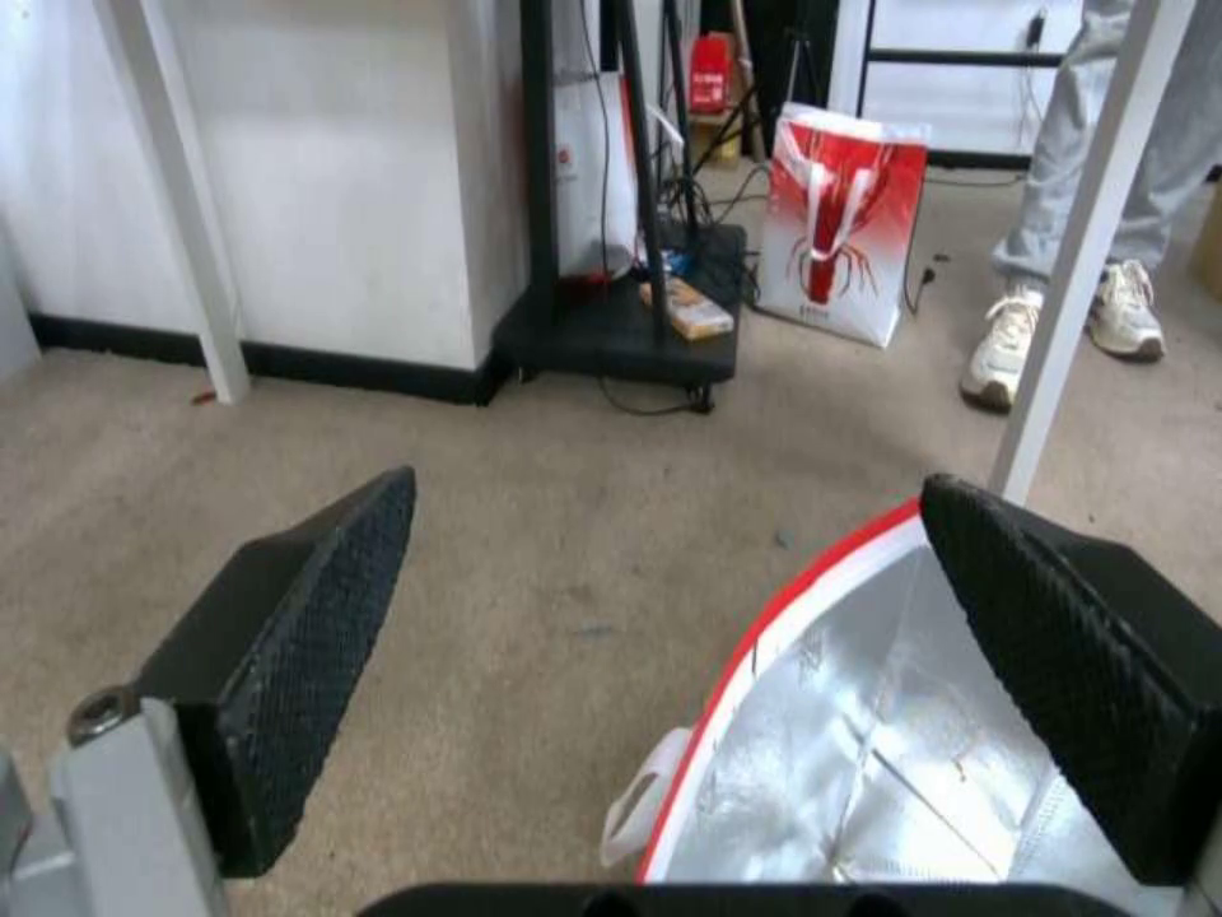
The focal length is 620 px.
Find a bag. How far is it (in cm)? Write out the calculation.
Position in the image: (847, 173)
Endpoints: (767, 212), (910, 238)
Apparent span = sqrt((910 - 767)^2 + (238 - 212)^2) = 145 px
Actual span: about 27.5 cm
Depth = focal length * actual span / apparent span = 620 * 27.5 / 145 = 117.6 cm
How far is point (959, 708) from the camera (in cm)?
35.3
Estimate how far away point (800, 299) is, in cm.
128.2
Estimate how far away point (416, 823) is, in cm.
51.8
